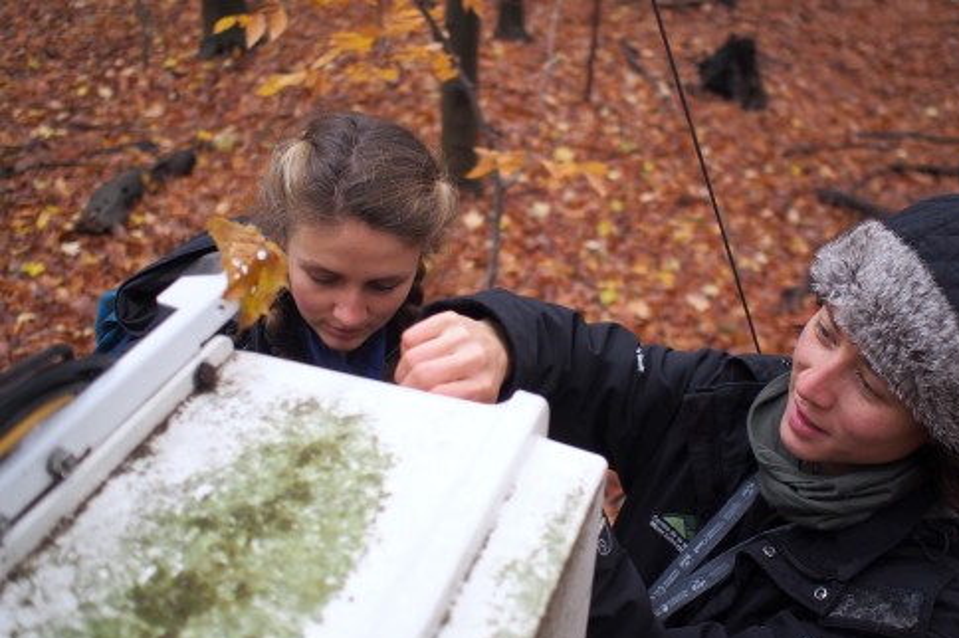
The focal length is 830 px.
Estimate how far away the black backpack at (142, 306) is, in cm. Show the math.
Opposite edges: (95, 338), (214, 243)
Real size ≈ 11.8 cm
Apparent size = √((214 - 95)² + (338 - 243)²) = 152 px
Depth = focal length × real size / apparent size = 830 × 11.8 / 152 = 64.4 cm
